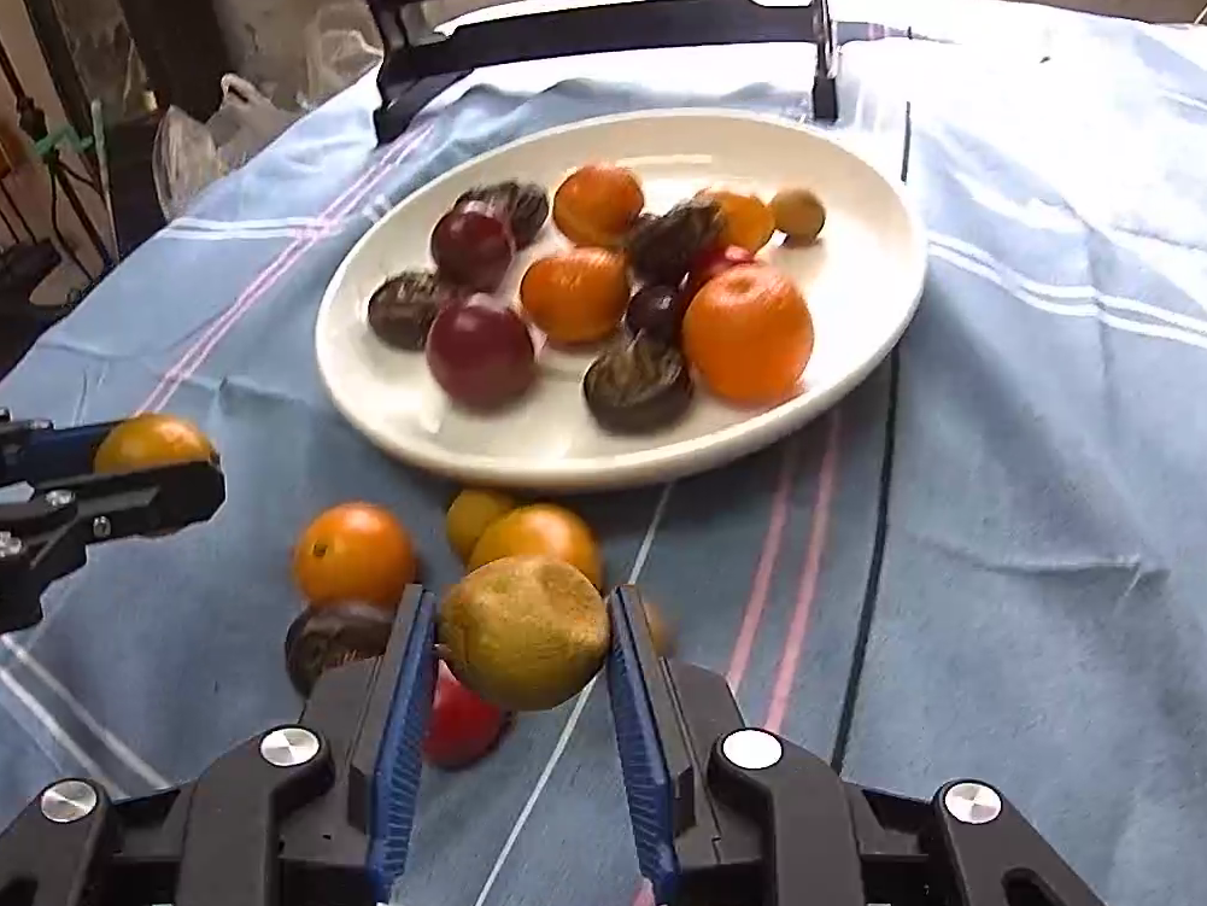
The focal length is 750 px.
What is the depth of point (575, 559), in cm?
19.5
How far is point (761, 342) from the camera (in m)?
0.229
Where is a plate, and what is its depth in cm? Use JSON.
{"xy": [869, 288], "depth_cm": 25.9}
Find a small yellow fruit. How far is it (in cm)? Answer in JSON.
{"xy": [526, 632], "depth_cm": 11.1}
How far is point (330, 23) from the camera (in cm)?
124.1
